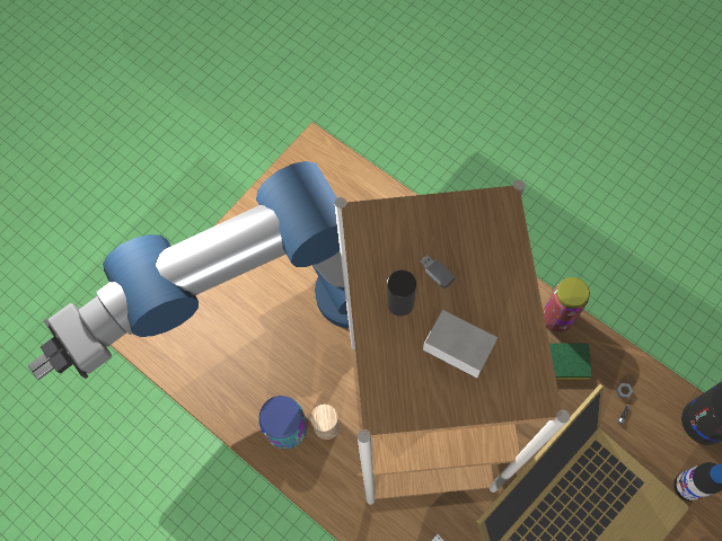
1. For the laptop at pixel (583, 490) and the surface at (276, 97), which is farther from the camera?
The surface at (276, 97).
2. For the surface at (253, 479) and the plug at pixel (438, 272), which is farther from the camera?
The surface at (253, 479).
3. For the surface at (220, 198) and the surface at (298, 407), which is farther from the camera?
The surface at (220, 198).
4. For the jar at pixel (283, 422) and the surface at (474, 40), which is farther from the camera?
The surface at (474, 40).
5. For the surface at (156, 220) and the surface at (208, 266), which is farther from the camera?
The surface at (156, 220).
